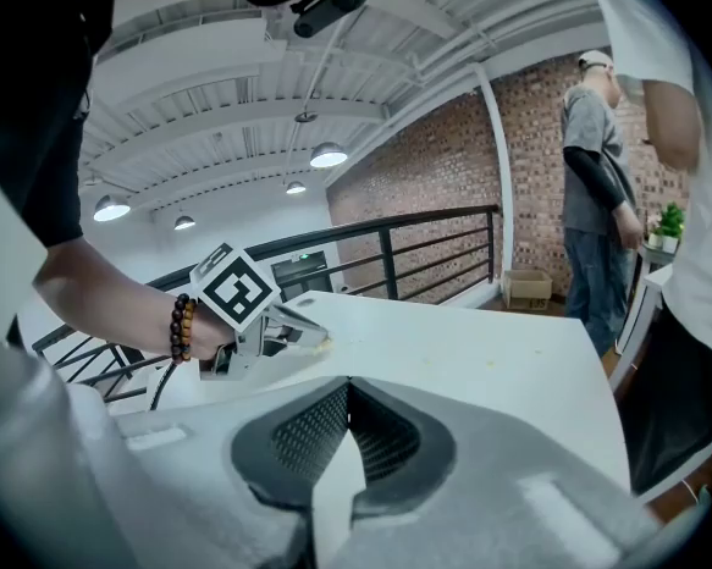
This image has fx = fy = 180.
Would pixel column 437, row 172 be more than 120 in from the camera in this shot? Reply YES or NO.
NO
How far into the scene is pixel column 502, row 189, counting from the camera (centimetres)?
Maybe 148.0 cm.
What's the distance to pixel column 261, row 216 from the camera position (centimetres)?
Roughly 493.5 cm from the viewpoint.
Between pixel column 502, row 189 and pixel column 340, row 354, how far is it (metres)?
Looks like 2.194 m.
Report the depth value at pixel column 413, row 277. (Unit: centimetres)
The camera is 340.4 cm from pixel column 413, row 277.
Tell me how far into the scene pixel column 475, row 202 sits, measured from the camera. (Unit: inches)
I'd estimate 75.3 in.
